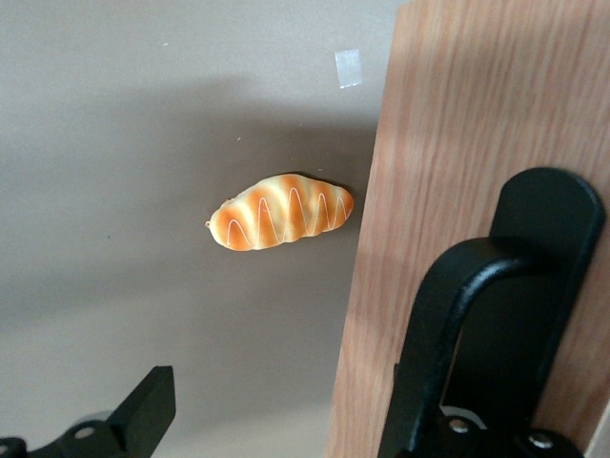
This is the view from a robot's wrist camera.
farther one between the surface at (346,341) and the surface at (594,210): the surface at (346,341)
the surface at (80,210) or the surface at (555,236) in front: the surface at (555,236)
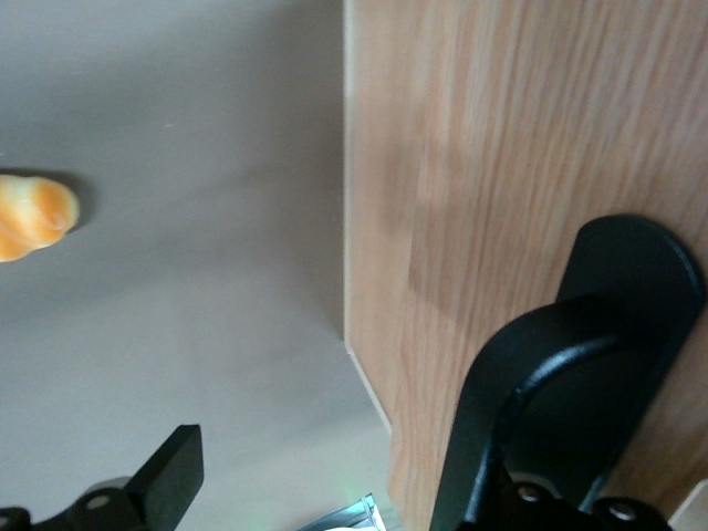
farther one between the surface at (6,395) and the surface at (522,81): the surface at (6,395)
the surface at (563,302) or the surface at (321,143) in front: the surface at (563,302)
